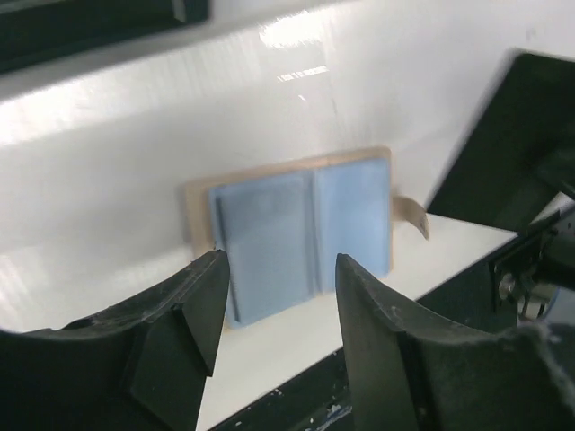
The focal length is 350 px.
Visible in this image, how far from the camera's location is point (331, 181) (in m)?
0.248

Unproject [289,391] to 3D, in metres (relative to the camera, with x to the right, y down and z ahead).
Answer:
(-0.001, 0.138, 0.281)

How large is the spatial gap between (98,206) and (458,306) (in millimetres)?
344

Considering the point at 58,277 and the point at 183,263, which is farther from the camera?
the point at 183,263

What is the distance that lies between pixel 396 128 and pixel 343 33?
0.082m

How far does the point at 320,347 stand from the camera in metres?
0.286

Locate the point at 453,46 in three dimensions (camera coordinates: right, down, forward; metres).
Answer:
(0.132, -0.141, 0.283)

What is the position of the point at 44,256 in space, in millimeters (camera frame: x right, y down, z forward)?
(-128, 19, 180)

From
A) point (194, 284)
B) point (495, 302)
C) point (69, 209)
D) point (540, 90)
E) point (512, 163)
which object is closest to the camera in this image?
point (194, 284)

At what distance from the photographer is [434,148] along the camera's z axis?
298mm

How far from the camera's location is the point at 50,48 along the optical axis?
0.436 feet

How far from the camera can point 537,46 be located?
334 millimetres

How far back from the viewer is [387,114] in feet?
0.873

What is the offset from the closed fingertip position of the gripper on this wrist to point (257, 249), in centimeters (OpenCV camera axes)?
(-1.8, 0.4, 8.2)

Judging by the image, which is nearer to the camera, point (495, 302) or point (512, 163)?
point (512, 163)

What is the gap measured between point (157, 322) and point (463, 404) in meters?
0.059

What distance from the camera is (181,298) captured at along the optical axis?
0.091 m

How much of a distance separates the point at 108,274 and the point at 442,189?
183mm

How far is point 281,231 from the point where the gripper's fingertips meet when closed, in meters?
0.089

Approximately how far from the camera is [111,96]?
0.179 m

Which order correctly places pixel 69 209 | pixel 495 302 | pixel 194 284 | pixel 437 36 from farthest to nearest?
1. pixel 495 302
2. pixel 437 36
3. pixel 69 209
4. pixel 194 284

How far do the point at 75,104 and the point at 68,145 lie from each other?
20mm

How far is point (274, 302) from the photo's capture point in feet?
0.814

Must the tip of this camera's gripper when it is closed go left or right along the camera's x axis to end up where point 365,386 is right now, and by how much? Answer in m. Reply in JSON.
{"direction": "right", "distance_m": 0.022}

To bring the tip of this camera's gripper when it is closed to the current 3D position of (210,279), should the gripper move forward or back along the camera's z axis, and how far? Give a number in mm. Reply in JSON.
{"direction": "back", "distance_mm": 36}

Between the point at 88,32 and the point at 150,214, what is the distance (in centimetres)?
9.5

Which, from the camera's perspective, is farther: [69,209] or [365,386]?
[69,209]
